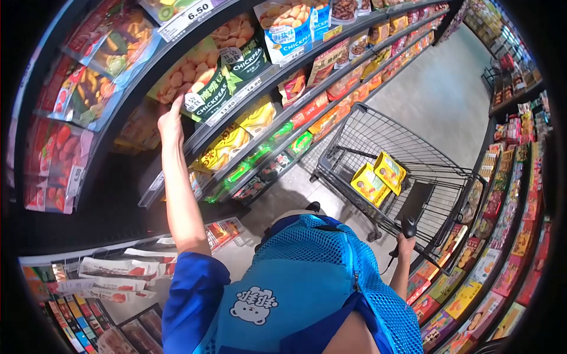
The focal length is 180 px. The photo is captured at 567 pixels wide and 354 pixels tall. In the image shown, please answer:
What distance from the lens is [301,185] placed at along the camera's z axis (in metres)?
1.42

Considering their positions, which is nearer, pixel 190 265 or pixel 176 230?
pixel 190 265

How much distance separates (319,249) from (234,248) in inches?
48.86

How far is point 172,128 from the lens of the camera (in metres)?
0.32

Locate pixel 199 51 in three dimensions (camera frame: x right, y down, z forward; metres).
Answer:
(-0.163, -0.243, 0.271)

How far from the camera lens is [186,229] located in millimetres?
329

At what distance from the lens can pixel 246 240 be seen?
144.7 centimetres

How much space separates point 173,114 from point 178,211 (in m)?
0.20

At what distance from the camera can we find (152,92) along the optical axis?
0.27 m

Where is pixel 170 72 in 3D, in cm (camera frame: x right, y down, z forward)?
(-22.1, -20.4, 26.9)

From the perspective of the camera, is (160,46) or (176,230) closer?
(160,46)

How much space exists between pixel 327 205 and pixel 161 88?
133.5 centimetres

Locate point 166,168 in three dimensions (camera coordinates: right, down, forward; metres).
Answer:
(-0.246, -0.012, 0.331)

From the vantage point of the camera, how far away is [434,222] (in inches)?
23.79

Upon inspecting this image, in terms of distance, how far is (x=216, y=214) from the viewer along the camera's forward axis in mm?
1176

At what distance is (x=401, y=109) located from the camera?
1354 millimetres

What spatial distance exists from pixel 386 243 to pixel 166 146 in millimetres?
1598

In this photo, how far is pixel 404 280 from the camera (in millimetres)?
384

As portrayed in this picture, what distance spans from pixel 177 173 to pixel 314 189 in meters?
1.18

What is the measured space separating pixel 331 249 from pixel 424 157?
78.7 centimetres
